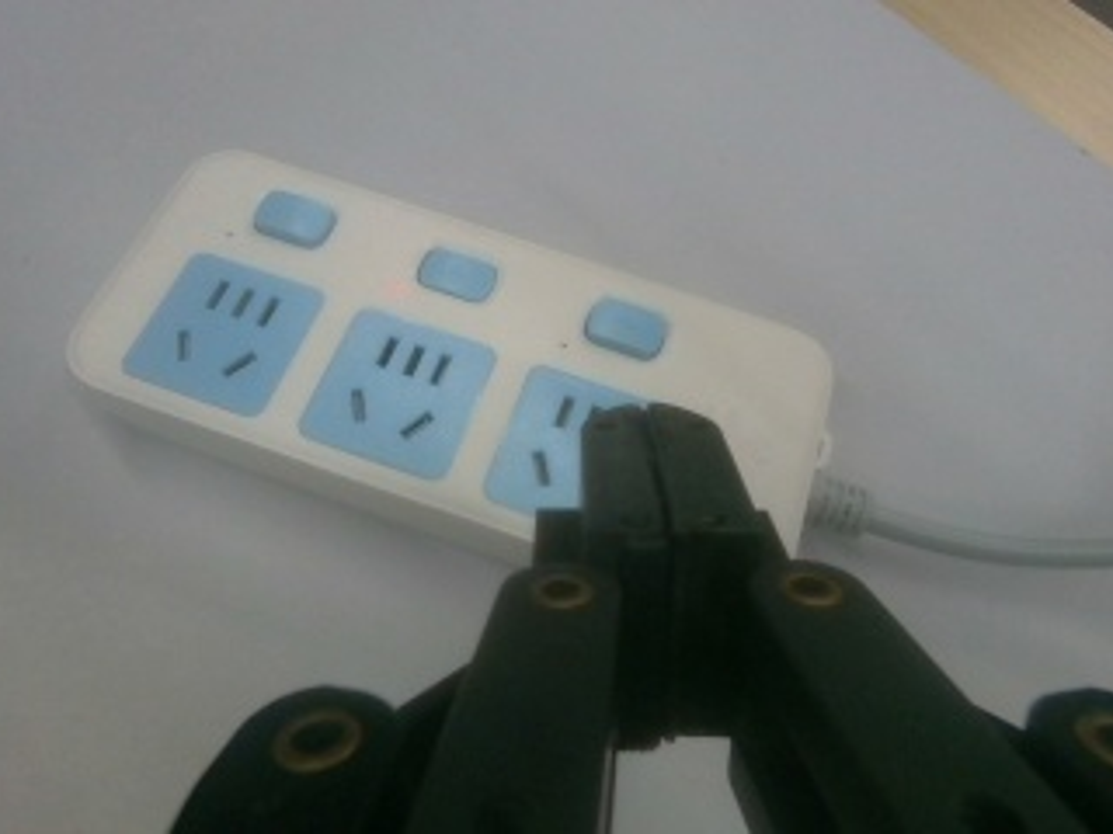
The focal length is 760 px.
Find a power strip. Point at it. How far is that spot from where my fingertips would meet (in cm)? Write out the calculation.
Where the fingertips would meet: at (635, 460), depth ≈ 11.2 cm
Power strip: at (349, 338), depth ≈ 17.1 cm
Ahead = object depth - fingertip depth = 17.1 - 11.2 = 5.9 cm
Right of the fingertips ≈ -6.0 cm
Down from the fingertips ≈ -2.4 cm
Distance = sqrt(ahead^2 + right^2 + down^2) = sqrt(5.9^2 + (-6.0)^2 + (-2.4)^2) = 8.8 cm
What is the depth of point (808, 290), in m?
0.223
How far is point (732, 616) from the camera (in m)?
0.079
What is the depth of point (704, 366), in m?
0.176
